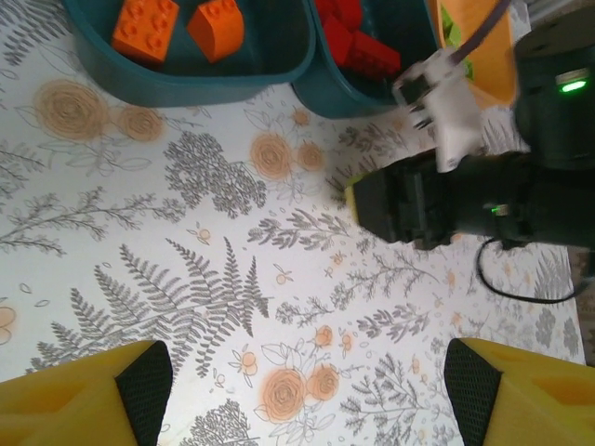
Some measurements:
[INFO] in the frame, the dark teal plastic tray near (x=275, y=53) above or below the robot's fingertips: above
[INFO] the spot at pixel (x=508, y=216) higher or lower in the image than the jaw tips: higher
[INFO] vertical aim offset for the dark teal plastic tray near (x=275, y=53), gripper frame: up: 6.8 cm
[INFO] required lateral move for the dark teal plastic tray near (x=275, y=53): left
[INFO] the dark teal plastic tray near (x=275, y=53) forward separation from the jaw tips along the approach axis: 26.3 cm
